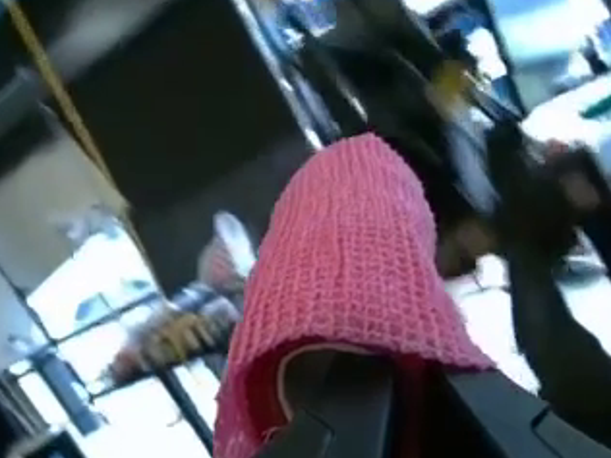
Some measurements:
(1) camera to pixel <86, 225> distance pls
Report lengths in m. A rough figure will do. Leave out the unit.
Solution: 4.2
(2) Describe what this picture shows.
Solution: A pink textured cloth item hangs over the end of a dark gripper, with a tilted, blurry room and bright windows behind it.
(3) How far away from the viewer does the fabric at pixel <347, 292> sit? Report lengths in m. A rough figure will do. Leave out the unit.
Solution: 0.1
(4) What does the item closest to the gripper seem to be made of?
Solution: It seems to be made of knitted or woven textured cloth.
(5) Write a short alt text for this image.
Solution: Pink textured cloth draped at a dark gripper against a blurred, tilted indoor background.
